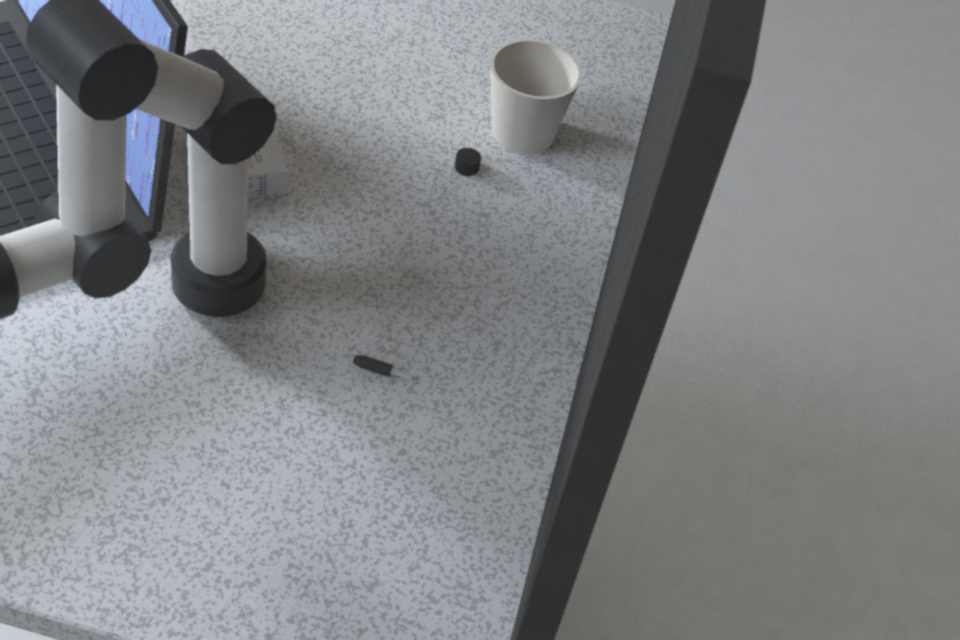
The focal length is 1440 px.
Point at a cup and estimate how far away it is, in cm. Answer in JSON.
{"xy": [533, 76], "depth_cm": 130.7}
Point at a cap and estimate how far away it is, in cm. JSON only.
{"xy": [467, 161], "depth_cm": 126.1}
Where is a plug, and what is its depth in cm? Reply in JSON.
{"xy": [378, 366], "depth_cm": 110.3}
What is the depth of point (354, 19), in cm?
139.3
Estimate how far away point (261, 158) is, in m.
1.212
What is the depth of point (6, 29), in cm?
129.6
